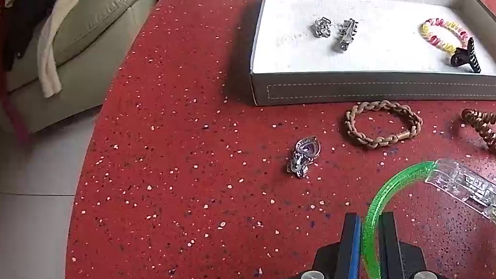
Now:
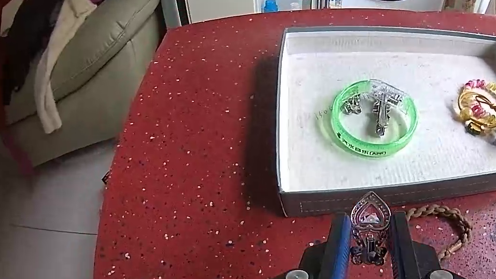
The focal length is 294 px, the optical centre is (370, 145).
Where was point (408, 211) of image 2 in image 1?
[361, 104]
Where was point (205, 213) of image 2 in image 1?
[188, 107]
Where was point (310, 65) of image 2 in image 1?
[291, 5]
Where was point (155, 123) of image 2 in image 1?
[155, 50]
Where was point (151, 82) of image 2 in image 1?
[152, 22]
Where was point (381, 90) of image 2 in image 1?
[350, 20]
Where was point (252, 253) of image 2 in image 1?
[223, 133]
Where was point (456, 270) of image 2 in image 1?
[404, 156]
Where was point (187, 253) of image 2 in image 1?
[167, 137]
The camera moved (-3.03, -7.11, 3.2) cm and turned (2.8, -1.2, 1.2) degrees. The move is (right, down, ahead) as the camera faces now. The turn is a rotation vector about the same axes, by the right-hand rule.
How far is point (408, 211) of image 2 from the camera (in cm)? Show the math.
Match in image 1: (361, 104)
Lens distortion: small
Corrected for the turn = (361, 104) rotated by (-2.8, 1.2, -1.2) degrees = (366, 119)
Shift in y = 119 - 211 = -92 px
Pixels from centre = 119 - 145 = -26 px
Depth = (focal length × move down - pixels from centre × move ahead) / shift = (294 × (-7.11) - (-26) × 3.2) / (-92) = (-2090.34 - (-83.2)) / (-92) = -2007.14 / (-92) = 21.8 cm
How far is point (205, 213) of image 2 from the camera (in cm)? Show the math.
Match in image 1: (188, 107)
Lens distortion: too large to triangulate
Depth ≈ 19.4 cm
